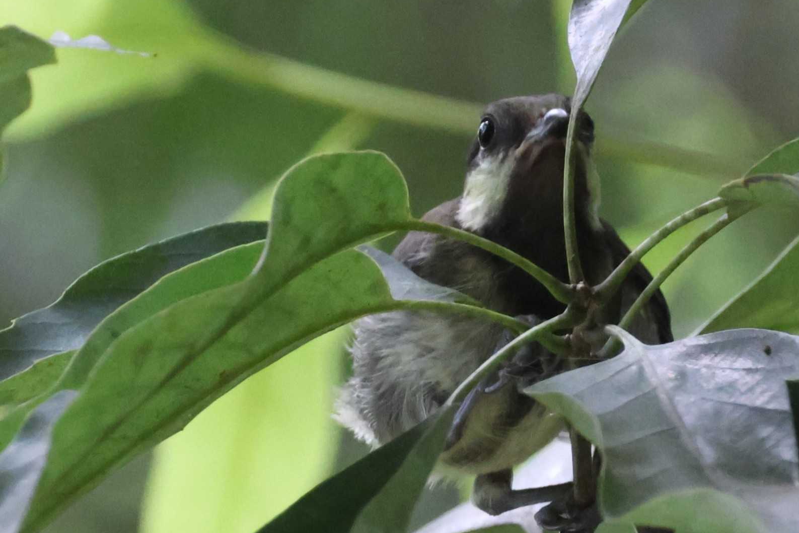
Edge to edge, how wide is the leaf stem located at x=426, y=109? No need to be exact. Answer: 7 millimetres
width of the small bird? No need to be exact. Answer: 53 millimetres
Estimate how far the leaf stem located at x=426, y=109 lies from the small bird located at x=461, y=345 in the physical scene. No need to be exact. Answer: 92 millimetres
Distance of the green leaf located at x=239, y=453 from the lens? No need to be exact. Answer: 310 millimetres
